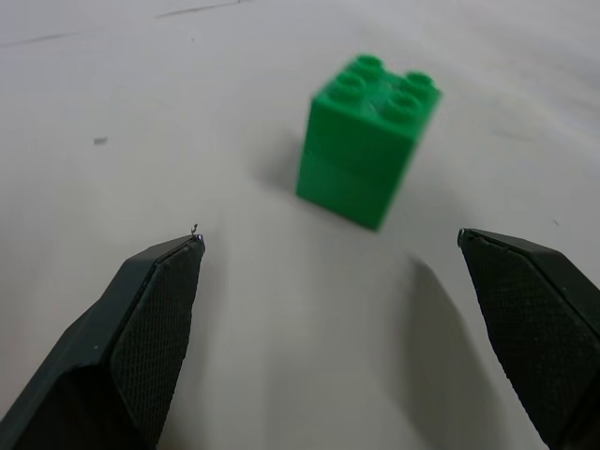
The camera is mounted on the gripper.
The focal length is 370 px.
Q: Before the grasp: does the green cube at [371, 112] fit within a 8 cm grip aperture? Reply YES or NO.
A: YES
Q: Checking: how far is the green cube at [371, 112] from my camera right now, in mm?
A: roughly 107 mm
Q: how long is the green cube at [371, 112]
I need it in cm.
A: roughly 5.0 cm
